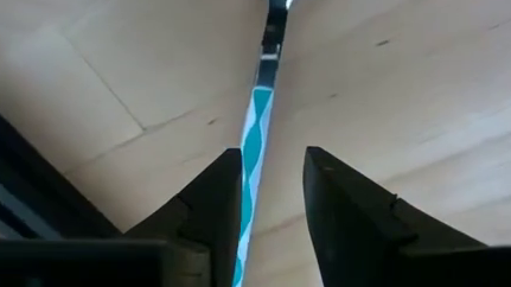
Up/down to aim the fingers at the teal-striped fork seen at (269, 58) (camera frame) = up
fingertip approach distance the teal-striped fork seen at (269, 58) = 2.2 centimeters
